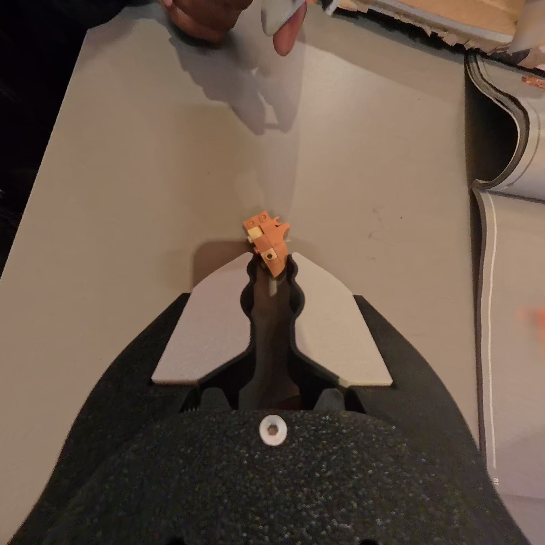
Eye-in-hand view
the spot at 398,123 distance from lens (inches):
7
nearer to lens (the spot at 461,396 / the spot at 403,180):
spot at 461,396
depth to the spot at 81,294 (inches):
5
